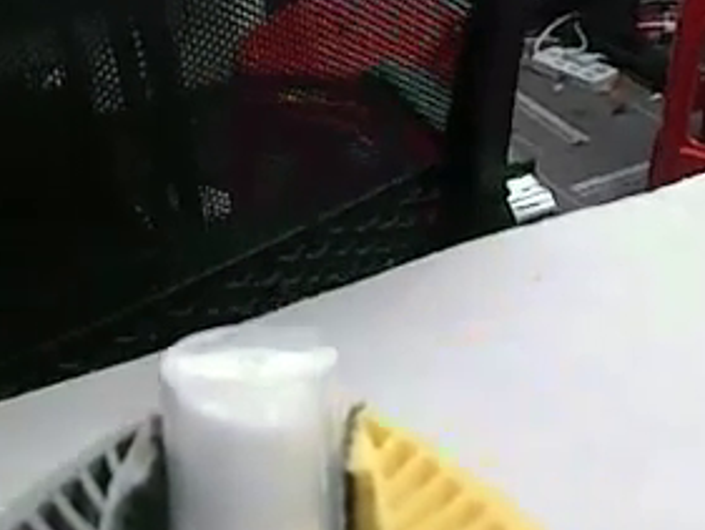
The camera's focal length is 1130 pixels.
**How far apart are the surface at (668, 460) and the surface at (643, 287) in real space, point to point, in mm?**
85 mm.

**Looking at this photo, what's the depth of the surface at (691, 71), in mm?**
1801 mm.

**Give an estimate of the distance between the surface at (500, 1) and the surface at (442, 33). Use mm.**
36 mm.

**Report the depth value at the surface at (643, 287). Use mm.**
413 mm.

